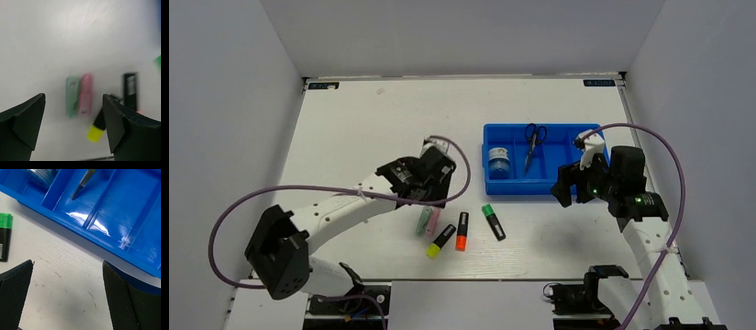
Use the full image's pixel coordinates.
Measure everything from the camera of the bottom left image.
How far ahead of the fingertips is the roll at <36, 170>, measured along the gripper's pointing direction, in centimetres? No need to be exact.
17 centimetres.
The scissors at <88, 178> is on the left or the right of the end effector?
Hmm, right.
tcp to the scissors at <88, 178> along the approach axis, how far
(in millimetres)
178 millimetres in the pointing direction.
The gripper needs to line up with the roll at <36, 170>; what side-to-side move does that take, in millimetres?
59 millimetres to the left to line up with the roll at <36, 170>.
